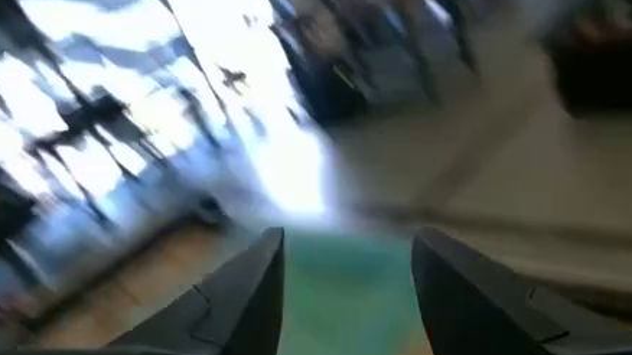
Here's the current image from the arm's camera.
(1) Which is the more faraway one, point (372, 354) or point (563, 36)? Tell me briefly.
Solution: Point (563, 36), by depth.
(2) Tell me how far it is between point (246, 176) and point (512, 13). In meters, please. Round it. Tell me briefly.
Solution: Around 2.9 m.
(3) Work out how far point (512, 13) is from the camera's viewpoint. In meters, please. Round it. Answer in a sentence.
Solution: I'd say 4.3 m.
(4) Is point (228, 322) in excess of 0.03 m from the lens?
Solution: Yes.
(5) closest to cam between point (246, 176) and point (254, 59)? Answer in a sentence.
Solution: Point (246, 176) is nearer.
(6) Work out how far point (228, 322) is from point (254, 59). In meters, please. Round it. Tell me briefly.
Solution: 4.2 m
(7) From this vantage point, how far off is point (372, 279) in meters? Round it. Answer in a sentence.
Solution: I'd say 0.5 m.
